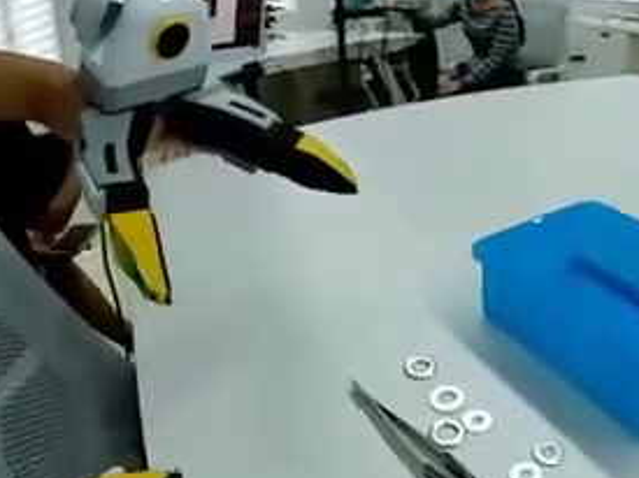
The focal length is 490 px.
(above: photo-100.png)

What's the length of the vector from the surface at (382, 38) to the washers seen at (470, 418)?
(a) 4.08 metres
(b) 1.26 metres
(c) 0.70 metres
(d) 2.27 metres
d

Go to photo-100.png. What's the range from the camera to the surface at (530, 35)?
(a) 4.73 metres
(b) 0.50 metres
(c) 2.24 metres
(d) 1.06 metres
c

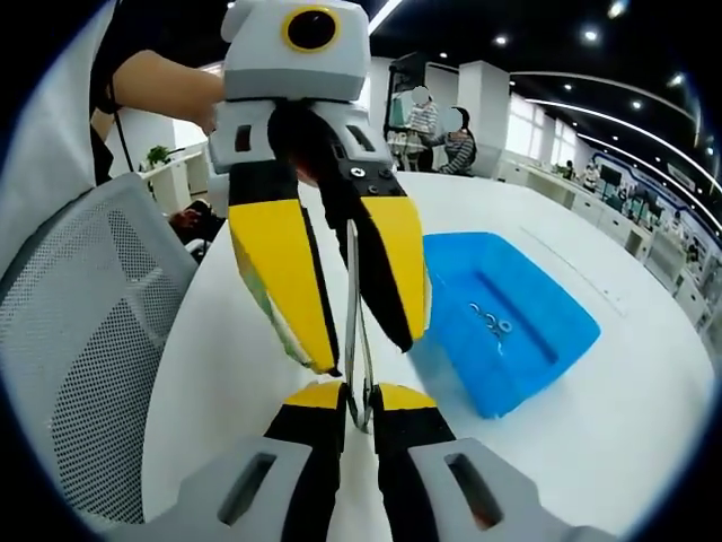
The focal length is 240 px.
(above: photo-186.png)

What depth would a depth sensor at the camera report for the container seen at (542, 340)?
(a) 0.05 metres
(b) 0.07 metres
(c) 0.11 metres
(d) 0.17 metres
d

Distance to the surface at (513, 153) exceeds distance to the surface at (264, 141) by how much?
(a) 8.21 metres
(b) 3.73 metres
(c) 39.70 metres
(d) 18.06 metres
b

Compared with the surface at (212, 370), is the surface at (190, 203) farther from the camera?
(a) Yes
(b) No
a

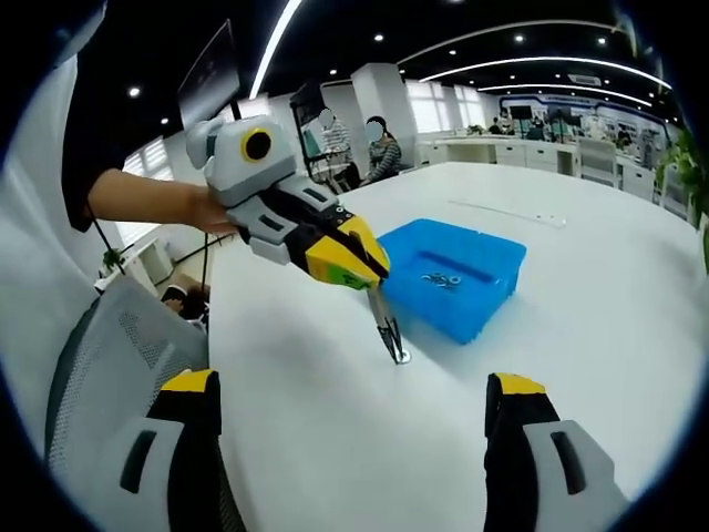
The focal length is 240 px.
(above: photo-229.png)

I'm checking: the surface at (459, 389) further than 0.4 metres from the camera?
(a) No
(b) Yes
a

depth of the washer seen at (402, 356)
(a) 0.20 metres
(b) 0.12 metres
a

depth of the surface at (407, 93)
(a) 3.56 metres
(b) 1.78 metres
a

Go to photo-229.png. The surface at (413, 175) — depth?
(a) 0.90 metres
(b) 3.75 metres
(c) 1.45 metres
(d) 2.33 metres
a

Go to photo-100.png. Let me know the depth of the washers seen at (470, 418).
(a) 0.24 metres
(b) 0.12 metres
a

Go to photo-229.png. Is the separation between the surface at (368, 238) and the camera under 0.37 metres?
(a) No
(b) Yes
b

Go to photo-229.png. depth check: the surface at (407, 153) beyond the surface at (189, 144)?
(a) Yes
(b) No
a

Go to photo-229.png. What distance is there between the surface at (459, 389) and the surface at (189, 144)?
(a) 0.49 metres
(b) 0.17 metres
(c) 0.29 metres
c

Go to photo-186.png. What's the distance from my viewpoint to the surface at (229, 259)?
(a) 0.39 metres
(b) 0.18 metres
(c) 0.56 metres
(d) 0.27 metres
d

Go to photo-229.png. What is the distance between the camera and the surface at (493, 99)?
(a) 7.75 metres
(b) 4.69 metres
b

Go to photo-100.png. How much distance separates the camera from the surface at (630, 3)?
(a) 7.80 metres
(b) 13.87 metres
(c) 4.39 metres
c

